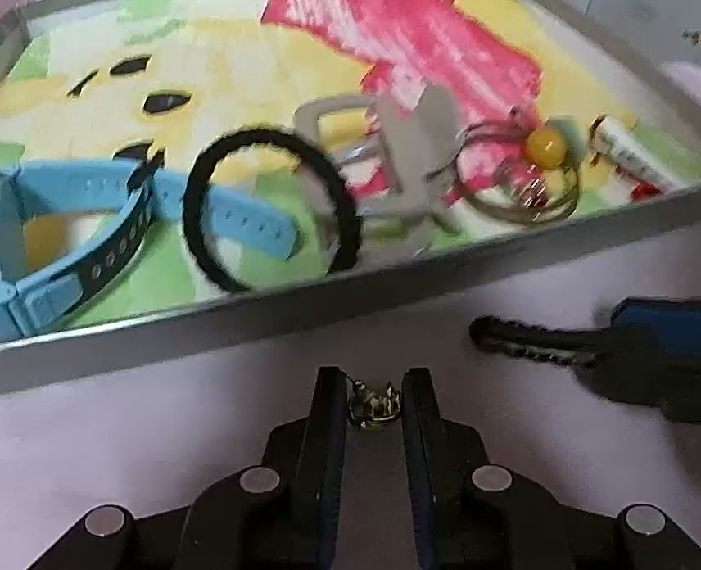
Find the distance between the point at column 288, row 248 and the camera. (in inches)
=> 6.1in
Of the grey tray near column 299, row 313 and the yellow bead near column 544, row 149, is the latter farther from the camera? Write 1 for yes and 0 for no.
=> 1
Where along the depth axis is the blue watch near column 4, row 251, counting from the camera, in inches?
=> 4.5in
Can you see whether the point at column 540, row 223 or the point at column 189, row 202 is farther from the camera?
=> the point at column 540, row 223
